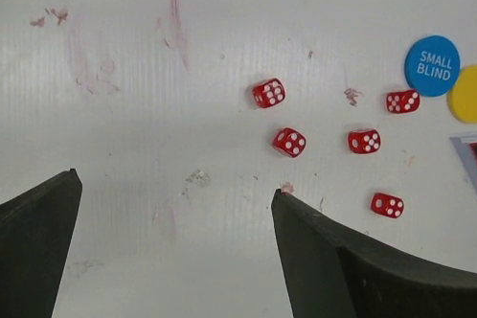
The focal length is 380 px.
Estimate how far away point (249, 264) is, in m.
0.300
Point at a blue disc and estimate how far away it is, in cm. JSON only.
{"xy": [432, 67], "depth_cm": 30.6}
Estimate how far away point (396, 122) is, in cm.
31.1
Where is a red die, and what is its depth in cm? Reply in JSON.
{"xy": [289, 140], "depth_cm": 27.6}
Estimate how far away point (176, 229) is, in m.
0.285
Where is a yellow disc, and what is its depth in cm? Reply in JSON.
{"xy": [467, 97], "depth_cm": 31.8}
